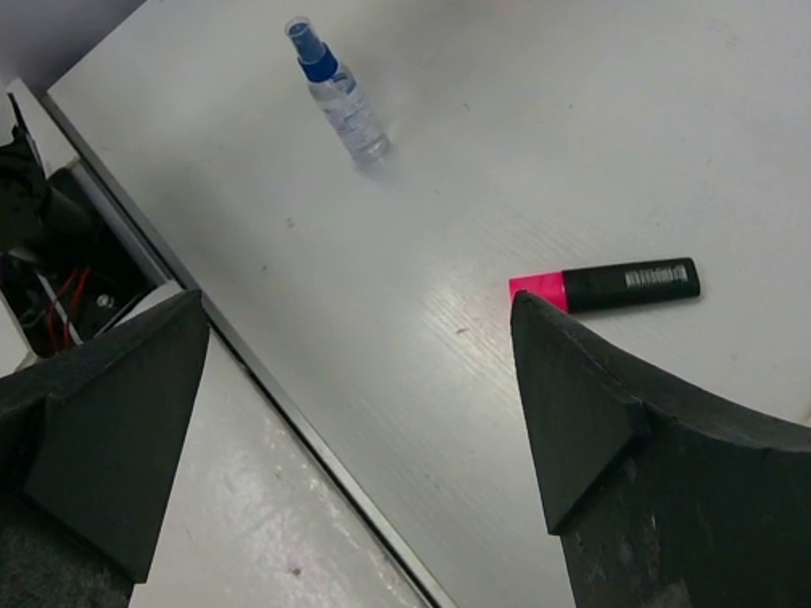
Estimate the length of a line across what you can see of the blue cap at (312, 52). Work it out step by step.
Real span ≈ 4.2 cm
Edge pixels: (296, 18), (326, 79)
Apparent span = √((326 − 296)² + (79 − 18)²) = 68 px
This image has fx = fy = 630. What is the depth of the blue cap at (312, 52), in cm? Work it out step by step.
Distance = focal length × real span / apparent span = 630 × 4.2 / 68 = 38.9 cm
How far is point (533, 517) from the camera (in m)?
0.33
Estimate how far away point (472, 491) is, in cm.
34.9
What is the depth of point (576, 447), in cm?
9.8
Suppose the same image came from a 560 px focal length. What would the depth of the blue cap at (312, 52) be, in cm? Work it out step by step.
Distance = focal length × real span / apparent span = 560 × 4.2 / 68 = 34.6 cm
